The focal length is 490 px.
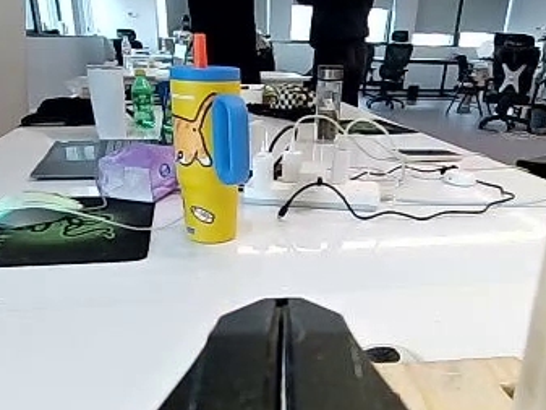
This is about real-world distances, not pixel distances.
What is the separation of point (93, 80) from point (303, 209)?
2.462 ft

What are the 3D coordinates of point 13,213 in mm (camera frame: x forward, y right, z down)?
(678, -352, 13)

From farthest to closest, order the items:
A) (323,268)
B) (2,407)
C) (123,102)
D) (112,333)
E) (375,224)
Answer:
1. (123,102)
2. (375,224)
3. (323,268)
4. (112,333)
5. (2,407)

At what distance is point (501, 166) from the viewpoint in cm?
106.8

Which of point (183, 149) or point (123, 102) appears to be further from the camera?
point (123, 102)

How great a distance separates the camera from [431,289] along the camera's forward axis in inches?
20.34

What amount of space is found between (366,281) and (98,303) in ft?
0.925

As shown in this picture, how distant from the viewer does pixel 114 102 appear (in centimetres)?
127.3

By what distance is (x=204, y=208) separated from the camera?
2.058ft

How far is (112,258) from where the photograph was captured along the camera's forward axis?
0.582 metres

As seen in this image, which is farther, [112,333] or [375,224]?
[375,224]

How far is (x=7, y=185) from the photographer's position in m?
0.857

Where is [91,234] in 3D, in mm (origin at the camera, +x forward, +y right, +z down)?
(657, -242, 40)

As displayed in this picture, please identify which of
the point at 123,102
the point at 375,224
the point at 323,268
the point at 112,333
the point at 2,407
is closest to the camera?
the point at 2,407

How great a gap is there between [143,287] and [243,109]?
0.733ft

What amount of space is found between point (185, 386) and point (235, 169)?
519 millimetres

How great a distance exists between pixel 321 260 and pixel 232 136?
6.93 inches

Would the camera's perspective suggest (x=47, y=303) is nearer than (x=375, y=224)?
Yes

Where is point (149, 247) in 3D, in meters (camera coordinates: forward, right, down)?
(0.621, -0.156, 0.054)

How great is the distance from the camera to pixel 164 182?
32.38 inches

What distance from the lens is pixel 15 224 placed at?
0.676 meters

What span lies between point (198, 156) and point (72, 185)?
14.53 inches

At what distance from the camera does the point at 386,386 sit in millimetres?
67
